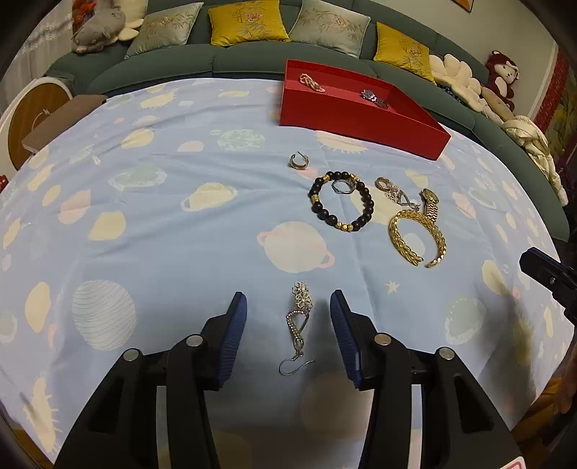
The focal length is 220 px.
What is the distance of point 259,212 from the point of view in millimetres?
167

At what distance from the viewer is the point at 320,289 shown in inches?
5.45

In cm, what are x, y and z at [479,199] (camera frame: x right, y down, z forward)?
(28.9, -6.6, 24.5)

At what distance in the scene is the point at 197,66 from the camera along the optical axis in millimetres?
646

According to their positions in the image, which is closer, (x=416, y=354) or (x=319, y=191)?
(x=416, y=354)

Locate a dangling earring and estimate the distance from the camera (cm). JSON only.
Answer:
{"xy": [299, 317], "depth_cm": 12.7}

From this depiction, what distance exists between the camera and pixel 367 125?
0.240 m

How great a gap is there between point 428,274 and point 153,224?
21.9 cm

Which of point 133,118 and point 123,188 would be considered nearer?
point 123,188

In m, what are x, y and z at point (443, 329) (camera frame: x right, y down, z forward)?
(0.115, 0.066, 0.130)

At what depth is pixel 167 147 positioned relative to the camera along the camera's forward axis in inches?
8.00

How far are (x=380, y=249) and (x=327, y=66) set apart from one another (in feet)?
1.343

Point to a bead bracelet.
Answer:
(341, 201)

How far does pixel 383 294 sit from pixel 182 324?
130 millimetres

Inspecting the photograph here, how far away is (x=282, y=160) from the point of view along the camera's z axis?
8.13 inches

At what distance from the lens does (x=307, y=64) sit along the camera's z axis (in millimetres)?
347

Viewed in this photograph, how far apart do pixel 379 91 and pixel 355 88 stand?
2.30 inches

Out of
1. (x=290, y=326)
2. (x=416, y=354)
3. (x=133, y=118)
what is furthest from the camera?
(x=133, y=118)

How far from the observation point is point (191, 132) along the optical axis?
22.3 cm
